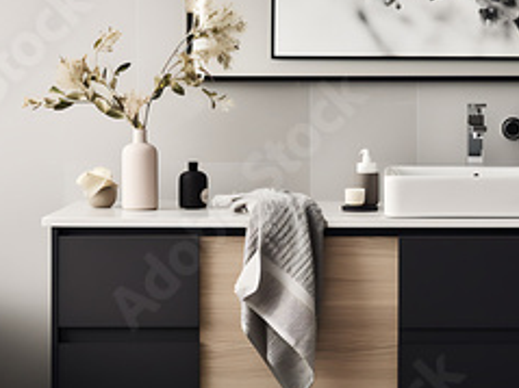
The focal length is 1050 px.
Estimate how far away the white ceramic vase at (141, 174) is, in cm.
269.7
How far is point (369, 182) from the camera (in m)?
2.697
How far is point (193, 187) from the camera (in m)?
2.715
